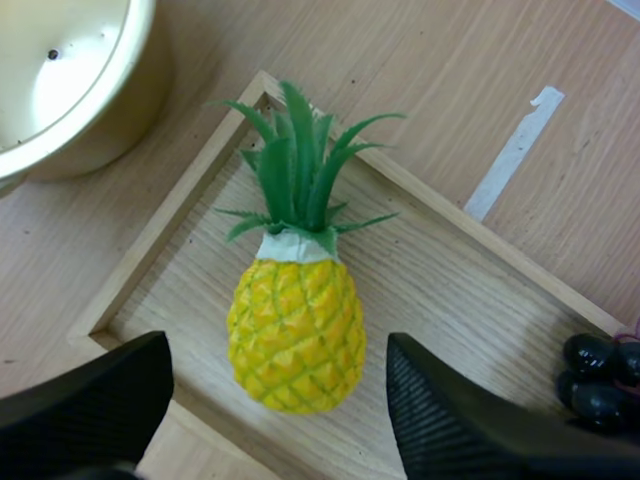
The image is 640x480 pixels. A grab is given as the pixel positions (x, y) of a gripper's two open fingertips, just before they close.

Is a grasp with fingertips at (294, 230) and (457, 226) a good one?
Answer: No

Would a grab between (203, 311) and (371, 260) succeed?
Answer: Yes

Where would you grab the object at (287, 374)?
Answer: [[206, 263], [372, 224]]

